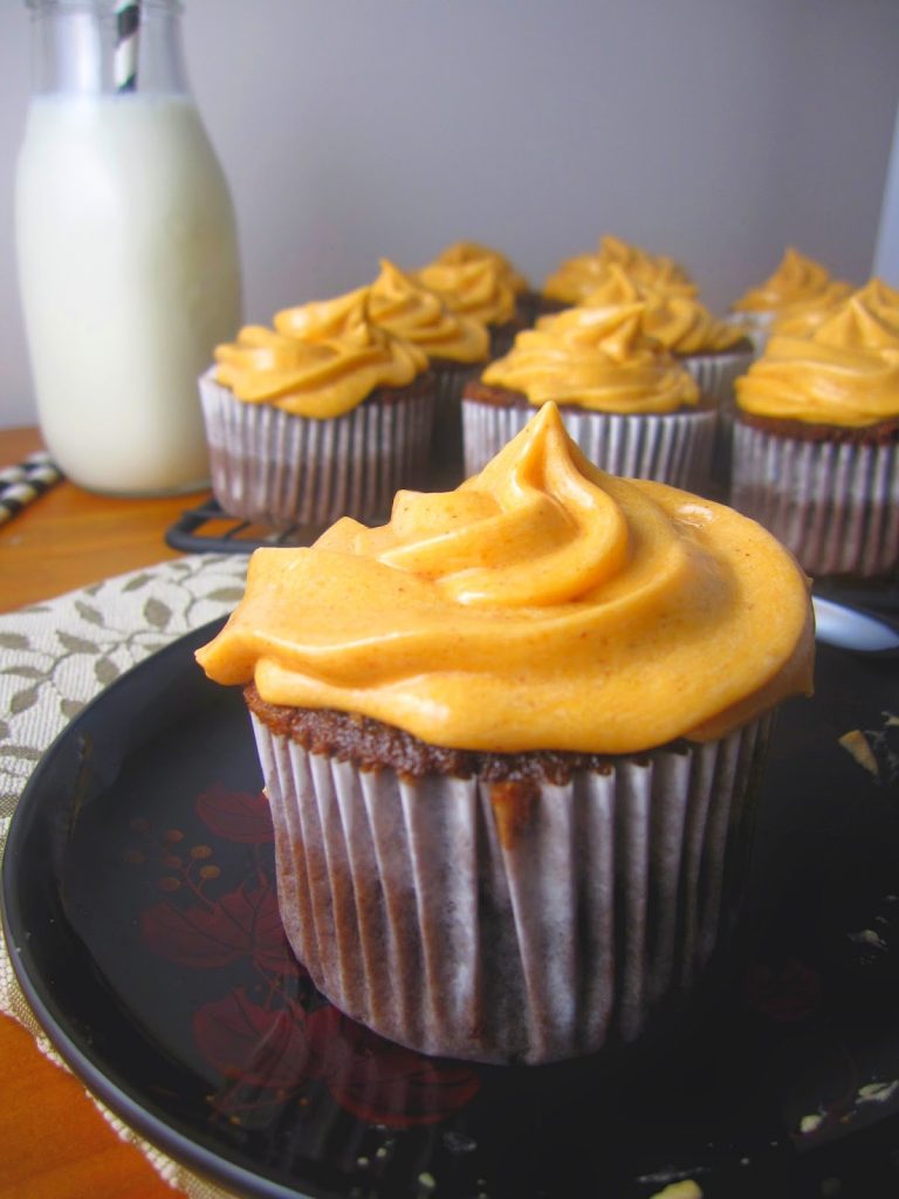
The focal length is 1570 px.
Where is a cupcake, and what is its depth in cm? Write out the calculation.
Location: (514, 749)
Endpoints: (423, 1052), (601, 471)
Size in pixels = √((601 − 423)² + (1052 − 471)²) = 608 px
Actual size ≈ 7.4 cm
Distance = focal length × actual size ÷ size in pixels = 1570 × 7.4 ÷ 608 = 19.1 cm
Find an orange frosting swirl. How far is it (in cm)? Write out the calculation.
Location: (533, 610)
Endpoints: (201, 649), (805, 605)
Size in pixels = √((805 − 201)² + (649 − 605)²) = 606 px
Actual size ≈ 7.3 cm
Distance = focal length × actual size ÷ size in pixels = 1570 × 7.3 ÷ 606 = 18.9 cm
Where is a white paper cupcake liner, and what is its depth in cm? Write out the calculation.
Location: (515, 901)
Endpoints: (282, 908), (742, 879)
Size in pixels = √((742 − 282)² + (908 − 879)²) = 461 px
Actual size ≈ 5.7 cm
Distance = focal length × actual size ÷ size in pixels = 1570 × 5.7 ÷ 461 = 19.4 cm
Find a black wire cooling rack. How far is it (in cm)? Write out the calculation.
Location: (228, 533)
Endpoints: (166, 529), (314, 536)
Size in pixels = √((314 − 166)² + (536 − 529)²) = 148 px
Actual size ≈ 3.7 cm
Distance = focal length × actual size ÷ size in pixels = 1570 × 3.7 ÷ 148 = 39.2 cm
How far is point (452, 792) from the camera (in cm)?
18.2
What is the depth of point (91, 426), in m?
0.419
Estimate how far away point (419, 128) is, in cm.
52.4
